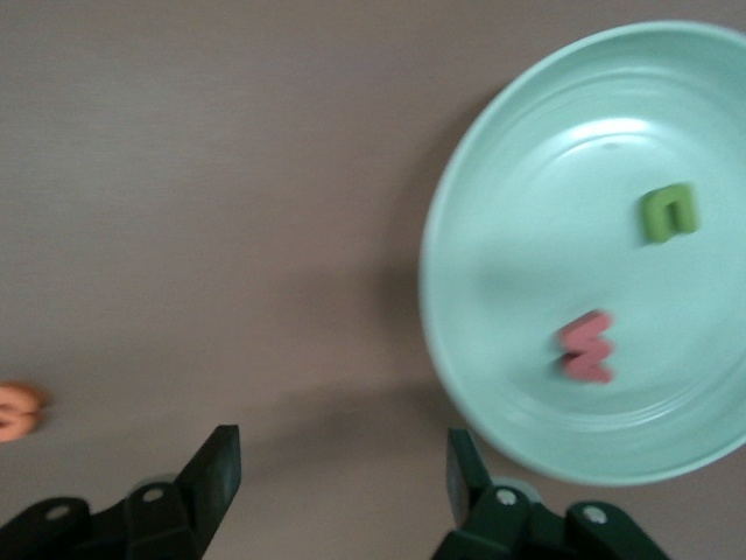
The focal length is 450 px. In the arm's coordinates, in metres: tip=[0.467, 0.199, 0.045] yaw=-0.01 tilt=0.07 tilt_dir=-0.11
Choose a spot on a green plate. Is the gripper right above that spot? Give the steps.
Green plate: at (540, 239)
Spot straight below the gripper: (344, 393)
Error right in the image ≈ 0.092 m
Error up in the image ≈ 0.072 m
Image right, in the arm's axes = (cos(yaw), sin(yaw)) = (cos(-0.01), sin(-0.01)) = (1.000, -0.010)
Image up, in the arm's axes = (-sin(yaw), cos(yaw)) = (0.010, 1.000)
Move = error right · image right + error up · image up = 0.092 · (1.000, -0.010) + 0.072 · (0.010, 1.000) = (0.093, 0.071) m
Goal = tip + move = (0.467, 0.199) + (0.093, 0.071) = (0.560, 0.270) m
Length of the move = √(0.093² + 0.071²) = 0.117 m
Lined up (within 0.02 m)? 0.117 ≥ 0.02, so no
